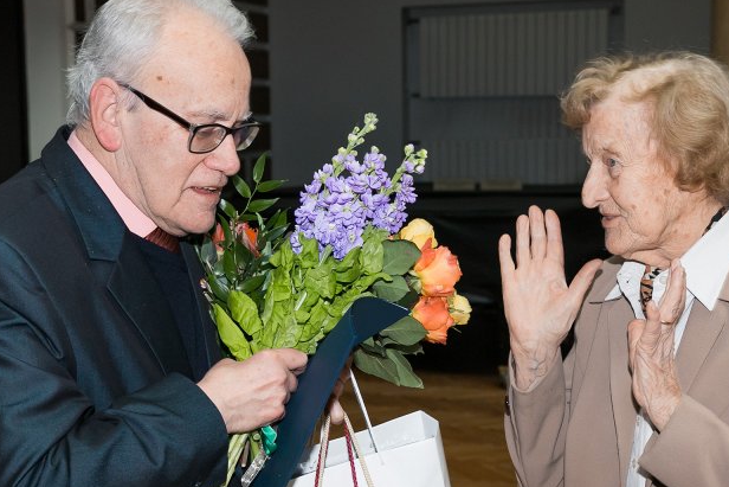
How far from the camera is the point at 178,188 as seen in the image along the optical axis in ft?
4.92

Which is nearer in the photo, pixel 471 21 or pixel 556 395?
pixel 556 395

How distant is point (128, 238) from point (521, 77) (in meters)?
8.96

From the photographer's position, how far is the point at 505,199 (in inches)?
283

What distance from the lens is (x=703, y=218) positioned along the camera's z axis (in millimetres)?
1751

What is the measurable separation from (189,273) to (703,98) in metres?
0.80

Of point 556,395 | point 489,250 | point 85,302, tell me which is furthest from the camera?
point 489,250

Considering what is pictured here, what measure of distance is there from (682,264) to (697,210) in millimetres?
108

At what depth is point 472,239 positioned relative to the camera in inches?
274

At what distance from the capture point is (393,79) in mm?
10508

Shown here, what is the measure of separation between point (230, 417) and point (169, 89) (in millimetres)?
429

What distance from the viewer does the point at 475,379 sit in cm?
693

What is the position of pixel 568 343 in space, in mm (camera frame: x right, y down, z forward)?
(1128, 551, 6283)

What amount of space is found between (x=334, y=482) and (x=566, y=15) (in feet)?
29.0

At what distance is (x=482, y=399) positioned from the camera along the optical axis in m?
6.35

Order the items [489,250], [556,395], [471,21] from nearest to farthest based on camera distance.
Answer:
[556,395] → [489,250] → [471,21]

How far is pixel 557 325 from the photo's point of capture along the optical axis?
175 cm

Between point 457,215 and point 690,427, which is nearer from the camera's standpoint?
point 690,427

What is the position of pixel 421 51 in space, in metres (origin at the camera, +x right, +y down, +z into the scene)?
(0.52, -1.75, 10.41)

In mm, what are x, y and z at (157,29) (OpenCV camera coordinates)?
(-264, -274, 1448)

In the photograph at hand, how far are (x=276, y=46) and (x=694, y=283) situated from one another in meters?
9.55

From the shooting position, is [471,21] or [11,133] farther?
[471,21]

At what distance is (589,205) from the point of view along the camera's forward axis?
5.87ft
